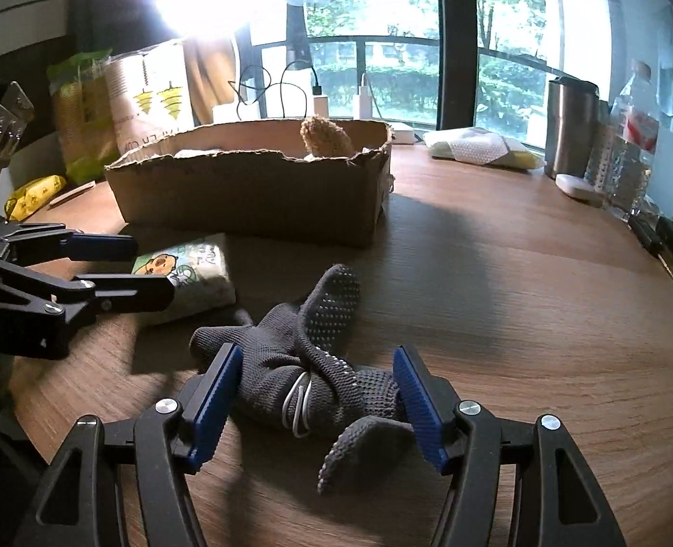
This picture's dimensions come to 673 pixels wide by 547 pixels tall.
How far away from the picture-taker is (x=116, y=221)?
25.9 cm

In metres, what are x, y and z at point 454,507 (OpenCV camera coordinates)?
(0.025, 0.048, 0.042)

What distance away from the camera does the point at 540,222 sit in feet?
0.782

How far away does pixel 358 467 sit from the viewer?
90 mm

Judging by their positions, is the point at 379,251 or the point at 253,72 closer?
the point at 379,251

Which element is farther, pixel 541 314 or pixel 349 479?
pixel 541 314

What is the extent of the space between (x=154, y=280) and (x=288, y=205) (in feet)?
0.330

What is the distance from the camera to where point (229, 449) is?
3.81 inches

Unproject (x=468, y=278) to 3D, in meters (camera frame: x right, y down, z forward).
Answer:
(0.086, 0.003, 0.178)

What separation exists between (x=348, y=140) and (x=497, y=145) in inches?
10.54

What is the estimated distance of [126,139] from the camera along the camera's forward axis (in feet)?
1.199

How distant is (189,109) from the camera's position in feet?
1.359

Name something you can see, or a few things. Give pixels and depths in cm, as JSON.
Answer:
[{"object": "dark grey dotted glove", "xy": [308, 365], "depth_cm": 11.0}, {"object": "wooden table", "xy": [538, 322], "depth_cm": 14.4}, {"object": "tissue pack", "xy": [191, 272], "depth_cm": 14.5}]

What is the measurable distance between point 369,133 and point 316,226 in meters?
0.130

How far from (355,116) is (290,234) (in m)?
0.372

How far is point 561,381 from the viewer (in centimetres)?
11.1

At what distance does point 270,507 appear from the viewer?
7.9 cm
